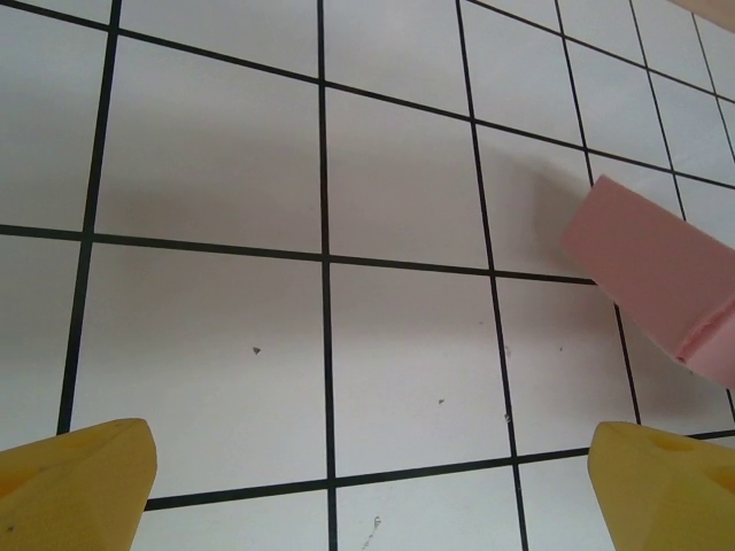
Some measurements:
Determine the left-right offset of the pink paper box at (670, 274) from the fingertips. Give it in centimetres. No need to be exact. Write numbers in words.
Fourteen centimetres right

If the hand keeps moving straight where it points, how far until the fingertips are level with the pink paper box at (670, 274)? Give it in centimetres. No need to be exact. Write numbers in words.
Eleven centimetres

